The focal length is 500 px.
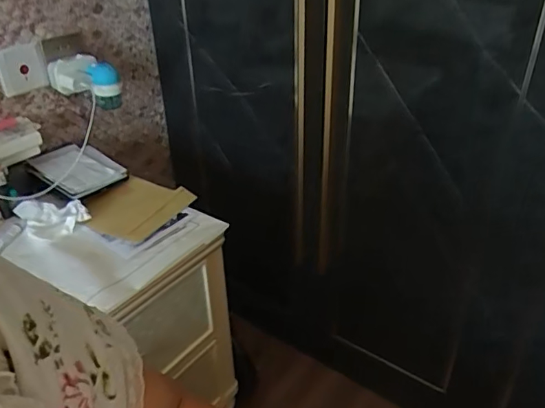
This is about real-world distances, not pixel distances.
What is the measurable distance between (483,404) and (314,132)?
2.367 feet

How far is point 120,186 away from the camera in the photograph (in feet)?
3.255

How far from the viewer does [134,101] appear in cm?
118.6

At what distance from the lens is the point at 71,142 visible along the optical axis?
1.091 metres

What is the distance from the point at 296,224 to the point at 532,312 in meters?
0.598

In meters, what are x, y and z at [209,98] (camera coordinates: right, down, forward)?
(-0.143, -0.241, 1.156)

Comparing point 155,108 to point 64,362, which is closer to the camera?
point 64,362

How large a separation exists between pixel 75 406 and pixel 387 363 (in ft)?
3.716

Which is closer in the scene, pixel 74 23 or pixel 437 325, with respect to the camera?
pixel 74 23

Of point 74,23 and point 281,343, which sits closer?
point 74,23

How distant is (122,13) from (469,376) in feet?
3.580

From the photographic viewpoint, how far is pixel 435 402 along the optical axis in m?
1.212

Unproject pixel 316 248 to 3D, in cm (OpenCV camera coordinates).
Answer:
(12.0, 12.1, 135.1)

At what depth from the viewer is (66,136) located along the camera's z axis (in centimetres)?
108.3

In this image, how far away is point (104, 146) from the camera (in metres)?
1.167

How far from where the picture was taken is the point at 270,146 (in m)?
1.144

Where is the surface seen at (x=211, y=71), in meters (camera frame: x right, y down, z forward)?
(-0.130, -0.283, 1.085)

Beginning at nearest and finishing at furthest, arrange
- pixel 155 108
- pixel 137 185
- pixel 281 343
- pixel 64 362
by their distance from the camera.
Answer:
pixel 64 362, pixel 137 185, pixel 155 108, pixel 281 343

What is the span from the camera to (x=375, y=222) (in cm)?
121.4

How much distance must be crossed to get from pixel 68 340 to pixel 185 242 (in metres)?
0.585

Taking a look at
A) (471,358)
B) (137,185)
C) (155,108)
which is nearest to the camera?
(137,185)

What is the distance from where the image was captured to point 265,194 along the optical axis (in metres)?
1.296

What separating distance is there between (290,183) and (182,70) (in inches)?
14.19
